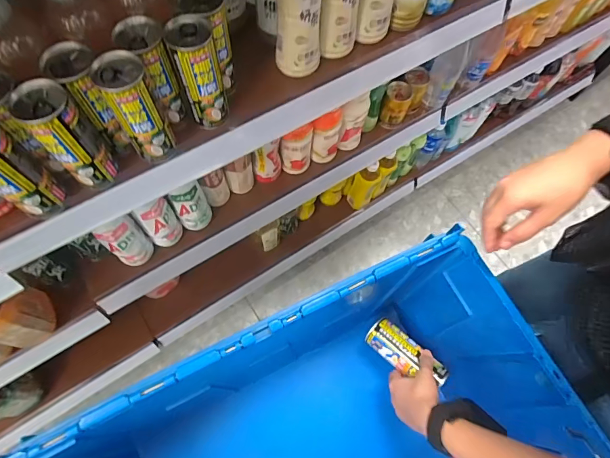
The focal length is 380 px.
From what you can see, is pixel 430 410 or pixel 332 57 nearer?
pixel 430 410

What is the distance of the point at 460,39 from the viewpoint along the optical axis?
64.9 cm

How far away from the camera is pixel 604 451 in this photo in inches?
16.72

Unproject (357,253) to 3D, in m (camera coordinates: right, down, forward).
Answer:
(0.177, 0.080, 1.256)

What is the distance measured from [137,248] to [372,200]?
0.686m

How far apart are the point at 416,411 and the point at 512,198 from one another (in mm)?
296

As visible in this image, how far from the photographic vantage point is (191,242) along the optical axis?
776mm

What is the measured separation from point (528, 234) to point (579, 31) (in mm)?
975

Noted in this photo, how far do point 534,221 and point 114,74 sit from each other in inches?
18.51

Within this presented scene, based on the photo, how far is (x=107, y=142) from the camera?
1.535 feet

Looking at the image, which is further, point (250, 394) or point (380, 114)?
point (380, 114)

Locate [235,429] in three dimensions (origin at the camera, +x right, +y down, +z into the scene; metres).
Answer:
(-0.120, 0.349, 0.654)

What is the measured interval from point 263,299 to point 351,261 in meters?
0.311

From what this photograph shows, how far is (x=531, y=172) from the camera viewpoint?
0.394 meters

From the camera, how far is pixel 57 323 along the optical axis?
2.304 feet

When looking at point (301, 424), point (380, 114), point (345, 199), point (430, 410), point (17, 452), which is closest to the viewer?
point (17, 452)

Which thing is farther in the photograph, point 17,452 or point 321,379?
point 321,379

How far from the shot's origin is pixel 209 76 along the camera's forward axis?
44.8 centimetres

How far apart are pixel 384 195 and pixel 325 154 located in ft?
1.281

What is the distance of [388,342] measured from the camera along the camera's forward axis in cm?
61.4

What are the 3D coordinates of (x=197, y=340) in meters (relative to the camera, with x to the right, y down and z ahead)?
(-0.319, 0.330, 1.116)

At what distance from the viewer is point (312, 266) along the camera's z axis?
4.006ft

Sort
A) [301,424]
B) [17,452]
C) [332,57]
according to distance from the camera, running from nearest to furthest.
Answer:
[17,452] → [332,57] → [301,424]
